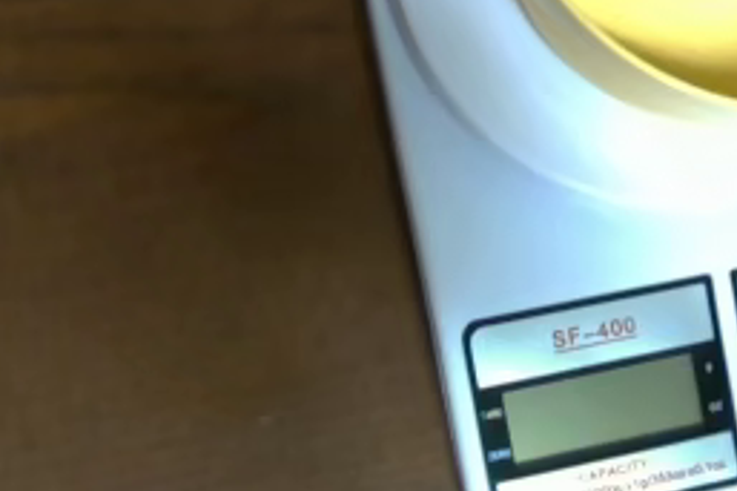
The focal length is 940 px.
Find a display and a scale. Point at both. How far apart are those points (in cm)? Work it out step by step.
Display: at (629, 403), depth ≈ 24.2 cm
Scale: at (706, 291), depth ≈ 24.6 cm
Offset in the image plane ≈ 3.6 cm
Depth offset = 24.6 - 24.2 = 0.4 cm
Total distance = √(offset in the image plane² + depth offset²) = √(3.6² + 0.4²) = 3.6 cm
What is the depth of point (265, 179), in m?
0.257
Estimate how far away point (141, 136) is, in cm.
25.5
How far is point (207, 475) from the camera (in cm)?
24.4
